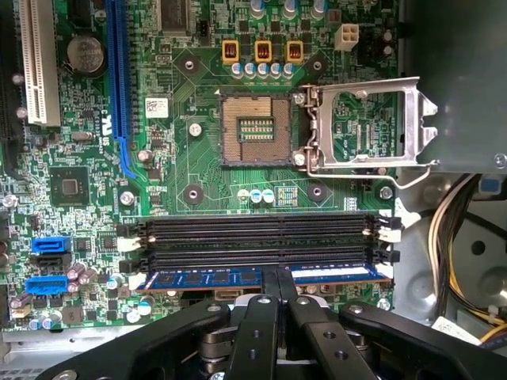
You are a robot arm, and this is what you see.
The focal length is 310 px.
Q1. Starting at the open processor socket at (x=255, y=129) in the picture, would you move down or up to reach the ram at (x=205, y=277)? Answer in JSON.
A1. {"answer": "down"}

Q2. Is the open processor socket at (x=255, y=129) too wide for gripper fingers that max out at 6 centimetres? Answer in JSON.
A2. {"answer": false}

